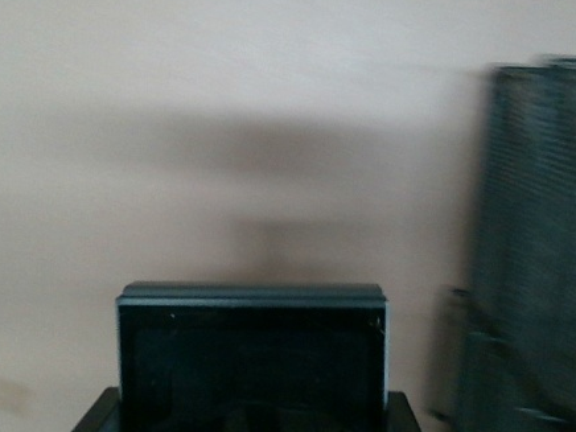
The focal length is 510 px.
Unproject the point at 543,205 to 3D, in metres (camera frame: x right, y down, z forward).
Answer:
(0.107, -0.004, 0.211)

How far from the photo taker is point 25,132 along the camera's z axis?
30.1cm

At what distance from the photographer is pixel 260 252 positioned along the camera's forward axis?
31.6 cm

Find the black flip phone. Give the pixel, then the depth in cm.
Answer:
(250, 414), 13.8 cm

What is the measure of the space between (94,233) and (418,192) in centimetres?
19.9

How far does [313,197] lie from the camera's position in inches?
12.15

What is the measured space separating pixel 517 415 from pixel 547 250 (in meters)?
0.072

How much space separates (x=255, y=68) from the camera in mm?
293

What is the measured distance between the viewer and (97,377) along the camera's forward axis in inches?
13.21

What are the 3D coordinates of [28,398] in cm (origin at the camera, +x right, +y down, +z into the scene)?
(-17.4, 12.2, 33.9)

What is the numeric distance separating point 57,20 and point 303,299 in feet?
0.796

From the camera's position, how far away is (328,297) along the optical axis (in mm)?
135

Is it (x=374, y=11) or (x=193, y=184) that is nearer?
(x=374, y=11)

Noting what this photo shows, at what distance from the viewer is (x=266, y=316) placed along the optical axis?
0.133 metres

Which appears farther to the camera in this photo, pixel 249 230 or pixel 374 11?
pixel 249 230

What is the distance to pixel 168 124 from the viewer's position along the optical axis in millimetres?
300

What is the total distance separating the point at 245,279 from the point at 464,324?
0.445 feet
